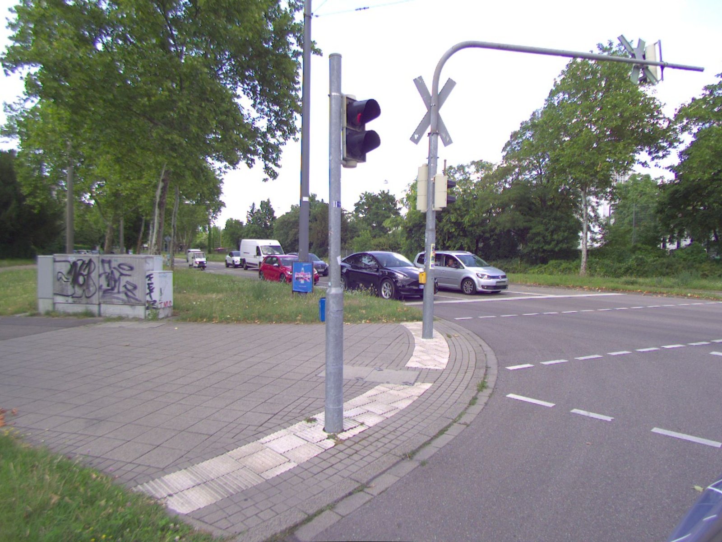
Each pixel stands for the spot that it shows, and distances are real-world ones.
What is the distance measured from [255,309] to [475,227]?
30.9 meters

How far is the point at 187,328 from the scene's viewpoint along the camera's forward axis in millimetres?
9098

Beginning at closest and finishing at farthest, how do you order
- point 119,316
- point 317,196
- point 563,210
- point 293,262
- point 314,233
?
point 119,316, point 293,262, point 563,210, point 314,233, point 317,196

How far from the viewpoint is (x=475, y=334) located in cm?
882

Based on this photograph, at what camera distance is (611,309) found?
12.5 metres

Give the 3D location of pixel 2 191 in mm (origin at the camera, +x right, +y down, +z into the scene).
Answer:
(-32564, -6916, 40678)

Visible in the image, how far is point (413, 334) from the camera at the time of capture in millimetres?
8436

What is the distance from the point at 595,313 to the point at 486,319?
10.6ft

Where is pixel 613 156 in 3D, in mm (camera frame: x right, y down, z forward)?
(14003, -6127, 24695)

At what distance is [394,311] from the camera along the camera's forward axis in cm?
1084

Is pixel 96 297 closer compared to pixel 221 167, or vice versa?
pixel 96 297

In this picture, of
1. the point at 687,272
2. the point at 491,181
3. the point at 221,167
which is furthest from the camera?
the point at 491,181

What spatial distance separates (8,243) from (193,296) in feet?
150

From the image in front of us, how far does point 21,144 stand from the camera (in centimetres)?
1792

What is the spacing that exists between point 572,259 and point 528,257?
3.41 meters

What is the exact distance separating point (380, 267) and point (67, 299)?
353 inches

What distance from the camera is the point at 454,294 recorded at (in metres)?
16.7

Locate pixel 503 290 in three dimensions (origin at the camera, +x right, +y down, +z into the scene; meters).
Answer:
(5.78, 0.77, 18.11)

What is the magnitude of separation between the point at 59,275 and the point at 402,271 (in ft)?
31.3

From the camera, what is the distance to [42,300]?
1069 centimetres

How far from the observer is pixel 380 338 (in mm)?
8189

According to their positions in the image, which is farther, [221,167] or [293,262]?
[221,167]

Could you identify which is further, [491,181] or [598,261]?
[491,181]
